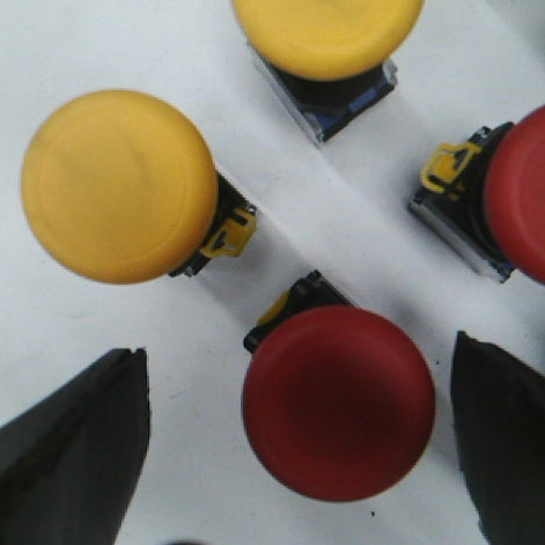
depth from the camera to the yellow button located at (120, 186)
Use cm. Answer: 10.9 centimeters
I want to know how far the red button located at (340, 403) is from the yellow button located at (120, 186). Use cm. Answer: 6.0 centimeters
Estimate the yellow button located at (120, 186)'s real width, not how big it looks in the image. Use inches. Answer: 1.5 inches
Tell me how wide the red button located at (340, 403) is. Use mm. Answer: 38 millimeters
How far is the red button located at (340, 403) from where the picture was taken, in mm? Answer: 111 millimeters
